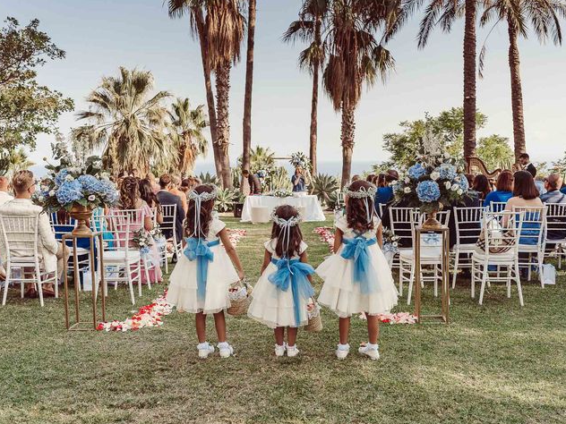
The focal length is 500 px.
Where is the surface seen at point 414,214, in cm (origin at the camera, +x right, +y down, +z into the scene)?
(176, 3, 669)

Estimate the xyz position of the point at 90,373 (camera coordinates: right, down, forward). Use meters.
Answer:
(-1.46, 1.23, 3.80)

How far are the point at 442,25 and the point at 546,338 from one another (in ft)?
43.9

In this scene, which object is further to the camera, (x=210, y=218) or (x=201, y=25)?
(x=201, y=25)

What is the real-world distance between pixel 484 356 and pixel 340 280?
1342mm

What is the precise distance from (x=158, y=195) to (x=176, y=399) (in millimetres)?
5316

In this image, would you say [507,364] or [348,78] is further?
[348,78]

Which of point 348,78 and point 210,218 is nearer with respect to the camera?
point 210,218

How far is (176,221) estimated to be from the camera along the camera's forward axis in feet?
27.6

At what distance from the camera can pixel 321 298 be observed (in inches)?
160

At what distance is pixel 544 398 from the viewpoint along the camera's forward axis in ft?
10.7

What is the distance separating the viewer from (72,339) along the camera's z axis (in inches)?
182

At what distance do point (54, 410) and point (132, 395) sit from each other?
0.48 meters

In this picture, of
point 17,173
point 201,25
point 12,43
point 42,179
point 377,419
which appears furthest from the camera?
point 201,25

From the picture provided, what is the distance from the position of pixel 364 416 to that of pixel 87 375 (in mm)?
2104

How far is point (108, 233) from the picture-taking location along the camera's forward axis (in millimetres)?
6831

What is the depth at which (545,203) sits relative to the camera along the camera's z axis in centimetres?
712

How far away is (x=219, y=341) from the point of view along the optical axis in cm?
415

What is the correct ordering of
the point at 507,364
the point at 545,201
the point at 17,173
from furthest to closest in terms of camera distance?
the point at 545,201 > the point at 17,173 > the point at 507,364

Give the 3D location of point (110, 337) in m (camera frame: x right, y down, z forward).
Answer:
(-1.62, 1.18, 4.69)

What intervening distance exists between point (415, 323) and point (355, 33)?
42.5ft

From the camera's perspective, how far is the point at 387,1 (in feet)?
52.0

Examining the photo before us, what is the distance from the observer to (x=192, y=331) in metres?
4.86
